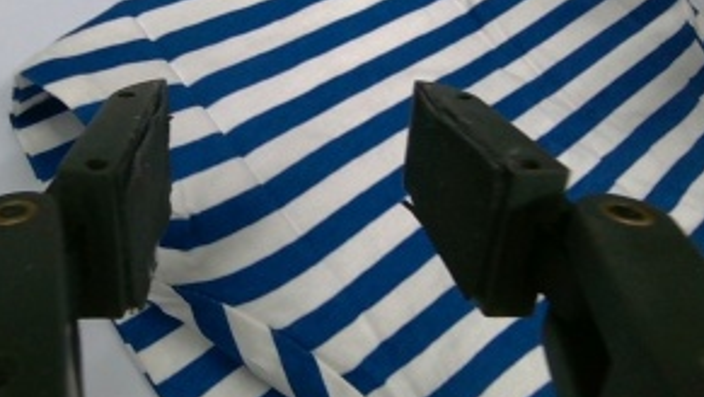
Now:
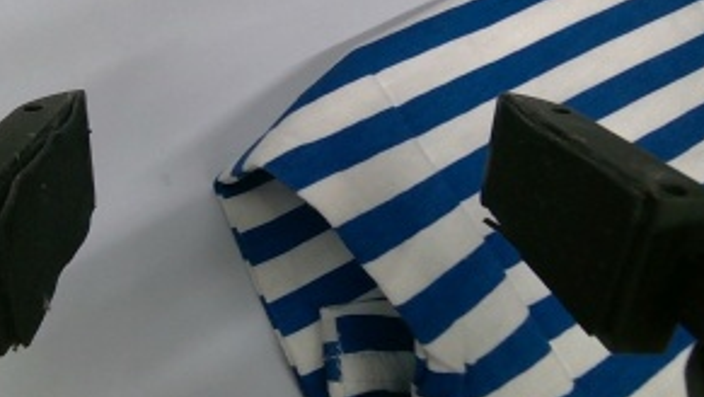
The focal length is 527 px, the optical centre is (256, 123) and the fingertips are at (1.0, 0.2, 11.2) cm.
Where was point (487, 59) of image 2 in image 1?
[234, 7]
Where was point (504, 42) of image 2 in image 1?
out of view
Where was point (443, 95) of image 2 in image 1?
[195, 32]
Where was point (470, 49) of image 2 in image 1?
[220, 0]
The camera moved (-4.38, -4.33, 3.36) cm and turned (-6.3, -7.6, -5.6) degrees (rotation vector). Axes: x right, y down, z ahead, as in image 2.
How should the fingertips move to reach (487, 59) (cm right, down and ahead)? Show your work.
Same point in image 1: (234, 7)
Lens distortion: small
Corrected for the turn = (234, 7) rotated by (6.3, 7.6, 5.6) degrees = (319, -54)
Shift in x = 319 - 487 = -168 px
Pixels from centre = 319 - 256 = 63 px
Depth = (focal length × move right - pixels from centre × move ahead) / shift = (527 × (-4.38) - 63 × 3.36) / (-168) = (-2308.26 - 211.68) / (-168) = -2519.94 / (-168) = 15.0 cm
Right of the camera = (x - centre x) × depth / focal length = (487 - 256) × 15.0 / 527 = 6.6 cm
Down from the camera = (y - centre y) × depth / focal length = (59 - 123) × 15.0 / 527 = -1.8 cm
Offset = (right, down, depth) - fingertips = (6.6, -1.8, 15.0) - (1.0, 0.2, 11.2) = (5.6, -2.0, 3.8) cm
If I closed now, would that point be between the fingertips? no
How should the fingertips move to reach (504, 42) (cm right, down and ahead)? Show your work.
Same point in image 1: out of view, so can't triangulate
Depth ≈ 15.8 cm
Right of the camera = (x - centre x) × depth / focal length = (504 - 256) × 15.8 / 527 = 7.4 cm
Down from the camera = (y - centre y) × depth / focal length = (42 - 123) × 15.8 / 527 = -2.4 cm
Offset = (right, down, depth) - fingertips = (7.4, -2.4, 15.8) - (1.0, 0.2, 11.2) = (6.4, -2.6, 4.6) cm
If I closed now, would that point be between the fingertips? no
